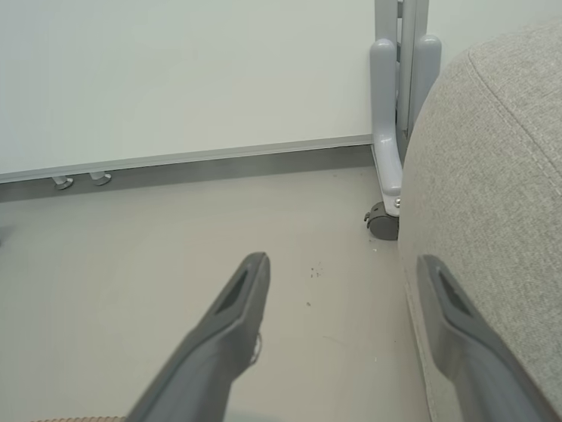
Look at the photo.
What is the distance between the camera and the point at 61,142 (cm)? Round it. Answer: Approx. 73 centimeters.
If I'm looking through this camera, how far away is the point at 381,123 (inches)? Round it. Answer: Approx. 25 inches.
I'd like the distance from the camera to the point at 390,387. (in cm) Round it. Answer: Approx. 41 centimeters.
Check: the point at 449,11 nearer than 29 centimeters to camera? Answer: Nope.
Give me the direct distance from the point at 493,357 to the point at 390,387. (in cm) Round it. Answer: Approx. 39 centimeters.
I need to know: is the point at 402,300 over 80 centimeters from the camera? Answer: Nope.
